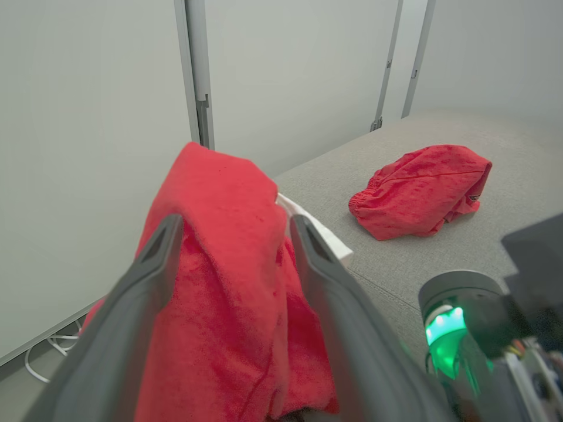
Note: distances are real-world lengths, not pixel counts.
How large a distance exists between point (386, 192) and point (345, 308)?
16.23 inches

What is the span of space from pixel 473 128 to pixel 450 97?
1.763 feet

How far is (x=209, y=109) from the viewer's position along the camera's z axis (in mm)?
725

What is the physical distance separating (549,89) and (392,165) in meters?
1.096

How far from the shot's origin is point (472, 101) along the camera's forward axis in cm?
129.7

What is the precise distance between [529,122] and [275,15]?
0.916m

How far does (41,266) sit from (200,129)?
0.485 meters

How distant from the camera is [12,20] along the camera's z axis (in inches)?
14.41

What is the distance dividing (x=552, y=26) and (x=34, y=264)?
1715 millimetres

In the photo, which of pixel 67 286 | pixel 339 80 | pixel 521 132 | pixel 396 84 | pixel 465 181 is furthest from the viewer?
pixel 396 84

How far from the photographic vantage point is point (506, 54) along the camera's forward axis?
1147 millimetres

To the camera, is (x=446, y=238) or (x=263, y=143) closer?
(x=446, y=238)

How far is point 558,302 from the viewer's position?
0.069m

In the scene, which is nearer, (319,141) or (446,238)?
(446,238)

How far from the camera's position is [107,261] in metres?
0.649

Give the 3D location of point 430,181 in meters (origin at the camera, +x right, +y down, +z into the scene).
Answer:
(0.211, -0.042, 0.433)

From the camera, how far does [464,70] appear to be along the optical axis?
1.264 meters

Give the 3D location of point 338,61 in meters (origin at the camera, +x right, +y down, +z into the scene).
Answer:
(0.213, -0.566, 1.091)

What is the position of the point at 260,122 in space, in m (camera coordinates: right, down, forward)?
(-0.068, -0.280, 0.896)

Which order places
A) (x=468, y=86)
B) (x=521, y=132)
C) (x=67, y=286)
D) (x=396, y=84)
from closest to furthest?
(x=67, y=286), (x=521, y=132), (x=468, y=86), (x=396, y=84)

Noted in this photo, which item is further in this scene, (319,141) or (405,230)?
(319,141)

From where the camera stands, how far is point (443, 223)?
48.8 cm

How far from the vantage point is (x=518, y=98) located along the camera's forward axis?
118.7 centimetres
